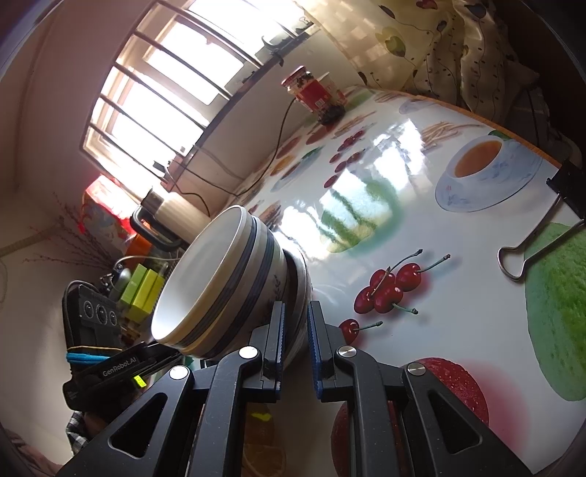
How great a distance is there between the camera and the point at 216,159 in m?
0.698

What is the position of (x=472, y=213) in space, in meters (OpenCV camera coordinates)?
(0.110, -0.022, 0.104)

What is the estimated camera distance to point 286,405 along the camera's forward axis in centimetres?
12.7

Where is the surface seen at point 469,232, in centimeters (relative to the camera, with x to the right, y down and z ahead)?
(10.3, -0.9, 10.1)

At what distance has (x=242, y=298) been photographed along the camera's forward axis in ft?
0.362

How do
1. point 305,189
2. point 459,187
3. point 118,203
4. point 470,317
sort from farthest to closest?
1. point 118,203
2. point 305,189
3. point 459,187
4. point 470,317

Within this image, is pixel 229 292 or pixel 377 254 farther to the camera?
pixel 377 254

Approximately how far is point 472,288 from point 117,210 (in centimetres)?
99.8

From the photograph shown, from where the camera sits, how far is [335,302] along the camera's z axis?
15.5 cm

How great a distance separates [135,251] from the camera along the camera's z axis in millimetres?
701

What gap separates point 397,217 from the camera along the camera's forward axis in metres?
0.153

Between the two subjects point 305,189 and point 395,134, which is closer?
point 395,134

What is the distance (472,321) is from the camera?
77 mm

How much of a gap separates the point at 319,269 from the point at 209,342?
110mm

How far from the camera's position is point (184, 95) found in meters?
0.597

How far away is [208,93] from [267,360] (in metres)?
0.831

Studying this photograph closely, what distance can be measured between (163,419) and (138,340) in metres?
1.096

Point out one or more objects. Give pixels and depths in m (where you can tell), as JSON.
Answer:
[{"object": "lowest bowl", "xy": [299, 290], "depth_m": 0.133}, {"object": "binder clip", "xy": [531, 242]}]
